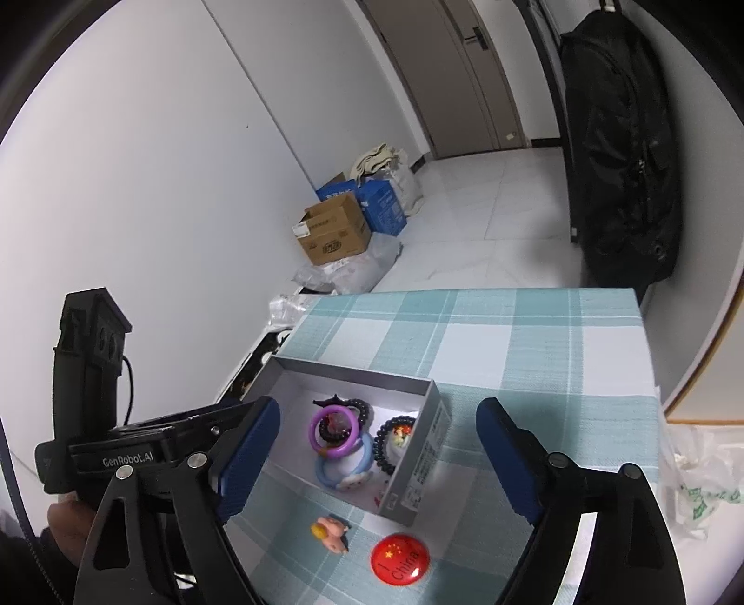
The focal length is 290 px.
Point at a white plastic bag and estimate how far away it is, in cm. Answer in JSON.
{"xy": [357, 274], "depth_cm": 110.7}
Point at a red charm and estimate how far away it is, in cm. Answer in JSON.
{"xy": [399, 559], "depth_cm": 14.9}
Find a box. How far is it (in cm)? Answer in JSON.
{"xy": [293, 383], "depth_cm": 30.7}
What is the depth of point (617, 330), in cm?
19.9
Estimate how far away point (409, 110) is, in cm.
192.2
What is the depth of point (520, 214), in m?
1.154
